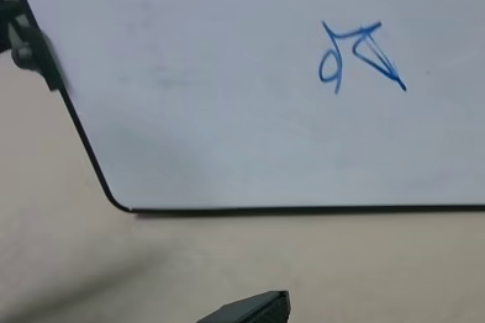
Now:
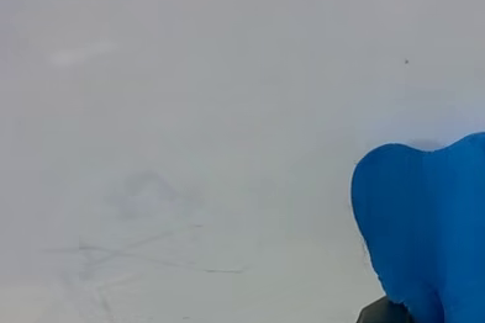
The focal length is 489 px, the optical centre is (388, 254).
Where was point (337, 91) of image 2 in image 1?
out of view
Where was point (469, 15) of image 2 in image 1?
out of view
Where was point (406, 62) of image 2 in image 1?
out of view
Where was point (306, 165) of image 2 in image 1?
out of view
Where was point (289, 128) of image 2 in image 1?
out of view
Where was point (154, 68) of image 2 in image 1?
out of view
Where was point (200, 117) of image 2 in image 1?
out of view
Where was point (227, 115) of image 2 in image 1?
out of view
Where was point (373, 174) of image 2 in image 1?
out of view
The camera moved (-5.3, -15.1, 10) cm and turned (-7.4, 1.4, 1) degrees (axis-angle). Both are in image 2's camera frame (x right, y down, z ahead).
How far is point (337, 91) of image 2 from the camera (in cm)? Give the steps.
In image 1: out of view, so can't triangulate
Depth: about 9.7 cm
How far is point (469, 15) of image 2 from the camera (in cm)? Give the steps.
In image 1: out of view, so can't triangulate
Depth: about 8.6 cm
